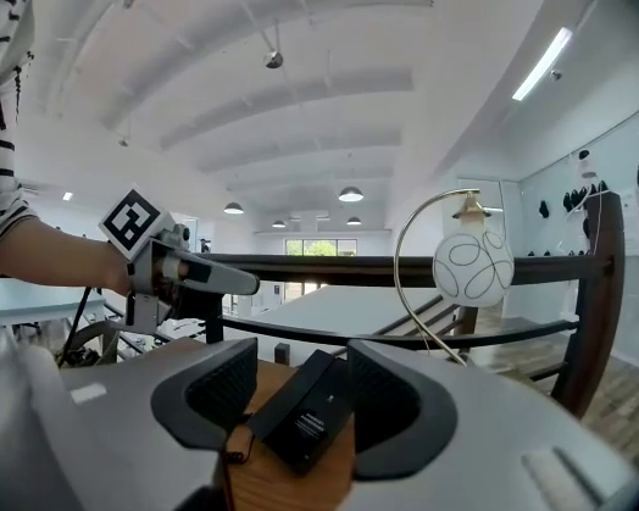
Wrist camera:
The distance from the camera to the spot at (316, 160) minus the distance to the spot at (276, 277) comes out to 4.01 metres.
The distance from the camera to the spot at (244, 162) minus the distance to the spot at (444, 211) comes out to 1.74 metres.
The distance from the camera to the spot at (344, 303) minus the distance to the spot at (246, 285) comes out to 1.78 metres.
